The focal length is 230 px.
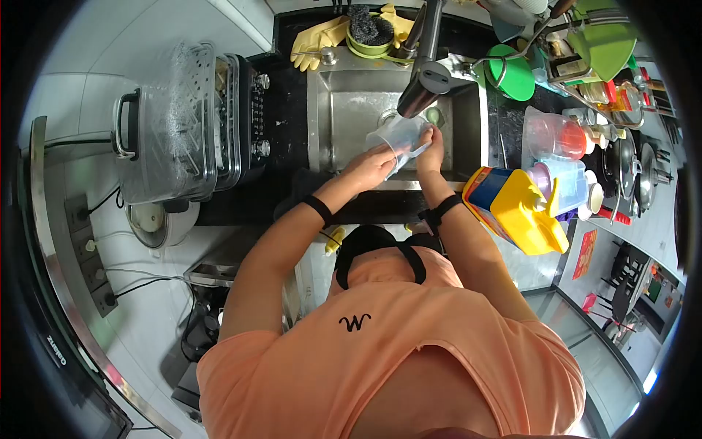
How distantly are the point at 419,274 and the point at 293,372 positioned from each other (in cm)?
29.9

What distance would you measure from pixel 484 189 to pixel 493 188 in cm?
3.5

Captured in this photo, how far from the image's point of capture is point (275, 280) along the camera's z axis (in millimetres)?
326

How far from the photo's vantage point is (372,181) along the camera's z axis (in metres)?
0.45

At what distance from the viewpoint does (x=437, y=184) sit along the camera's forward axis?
41.8cm

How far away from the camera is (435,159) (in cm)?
44.9

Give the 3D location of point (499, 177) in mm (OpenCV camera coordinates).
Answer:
(327, -93, 407)

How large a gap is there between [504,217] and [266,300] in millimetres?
447

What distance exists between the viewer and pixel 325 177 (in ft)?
1.90

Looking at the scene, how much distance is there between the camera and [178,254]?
27.50 inches

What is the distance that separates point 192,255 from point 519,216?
110.0 centimetres

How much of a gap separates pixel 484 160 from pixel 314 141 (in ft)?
1.56

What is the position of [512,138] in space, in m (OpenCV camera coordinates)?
(0.493, -0.247, 0.518)

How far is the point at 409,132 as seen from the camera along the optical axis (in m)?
0.50

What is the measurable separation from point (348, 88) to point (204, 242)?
91.4cm

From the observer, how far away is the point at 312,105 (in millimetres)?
514

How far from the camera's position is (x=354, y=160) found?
1.515ft

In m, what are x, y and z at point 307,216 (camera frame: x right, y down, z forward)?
(-0.075, -0.007, 0.395)
